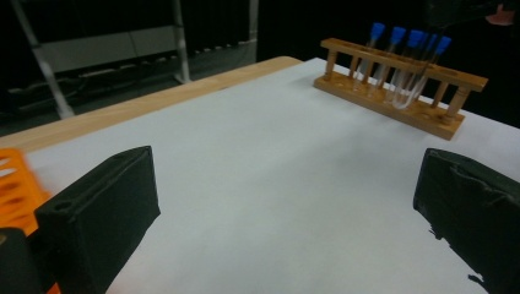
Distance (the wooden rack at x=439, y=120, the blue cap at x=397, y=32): 15 centimeters
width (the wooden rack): 9 centimeters
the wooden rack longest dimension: 22 centimeters
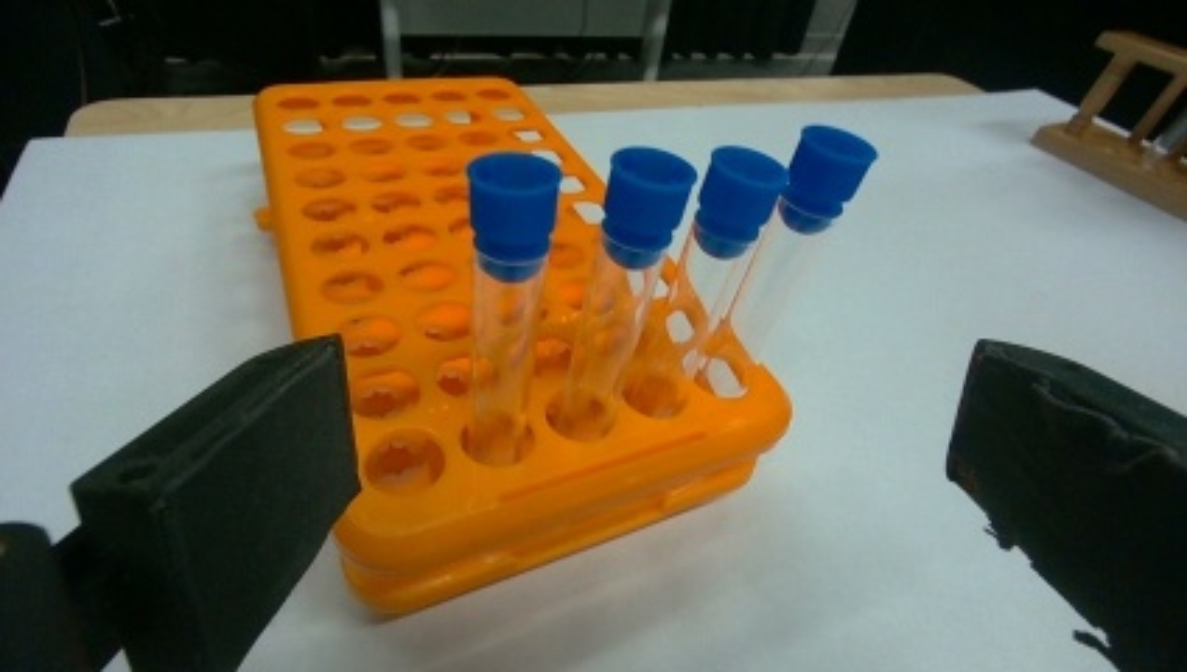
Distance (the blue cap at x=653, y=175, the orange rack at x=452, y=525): 9 centimeters
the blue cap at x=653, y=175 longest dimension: 2 centimeters
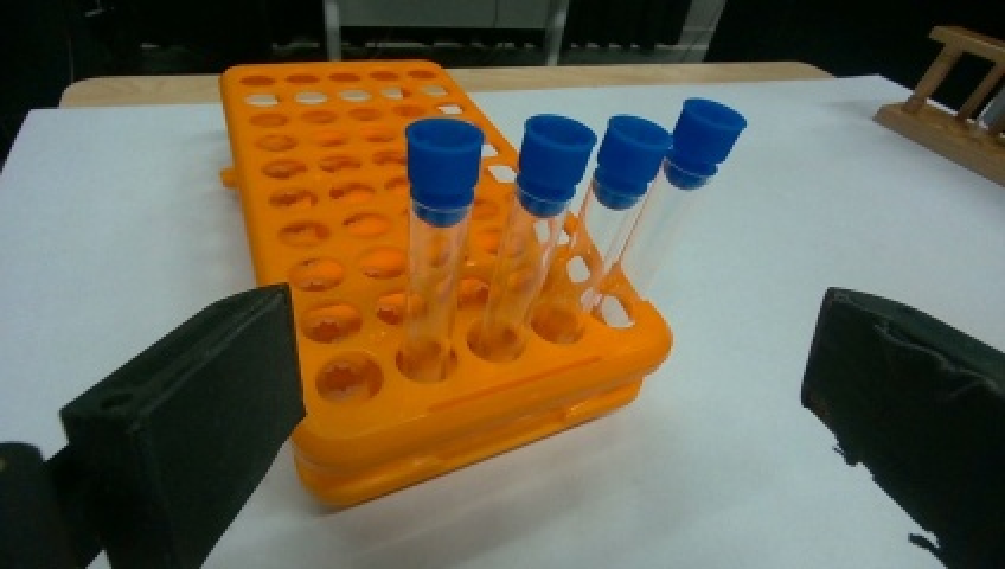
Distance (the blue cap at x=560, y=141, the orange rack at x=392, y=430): 8 centimeters
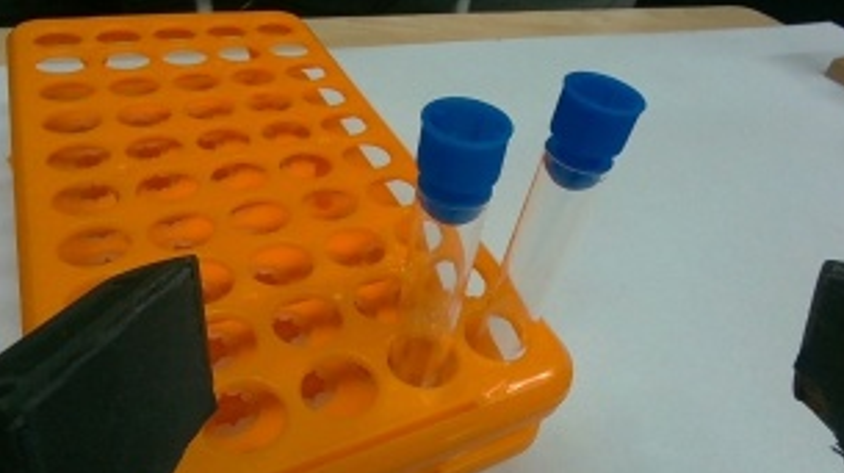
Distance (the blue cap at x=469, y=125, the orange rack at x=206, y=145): 14 centimeters
